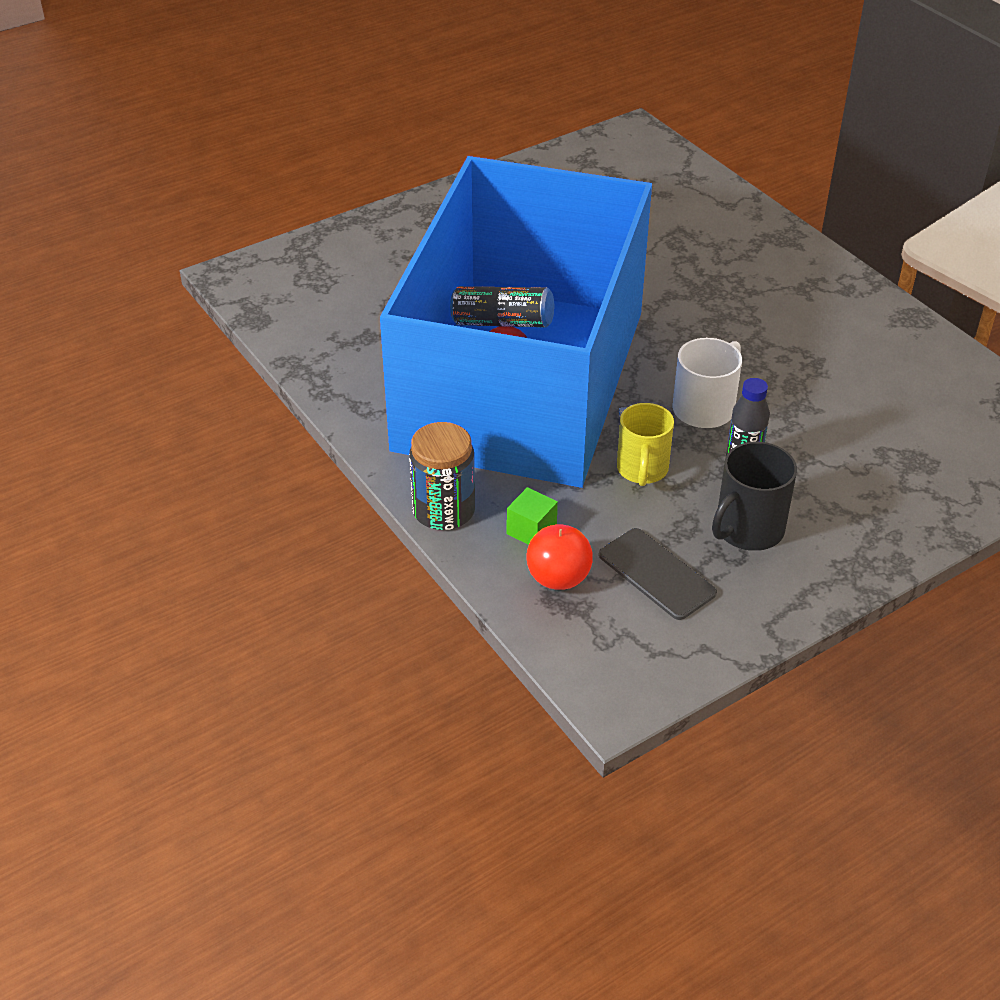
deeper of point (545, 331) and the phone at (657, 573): point (545, 331)
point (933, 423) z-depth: 1.96 m
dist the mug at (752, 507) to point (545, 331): 0.50 m
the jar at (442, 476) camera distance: 1.74 m
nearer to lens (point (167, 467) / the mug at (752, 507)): the mug at (752, 507)
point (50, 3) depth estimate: 4.43 m
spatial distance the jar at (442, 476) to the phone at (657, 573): 0.28 m
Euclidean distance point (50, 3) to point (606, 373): 3.25 m
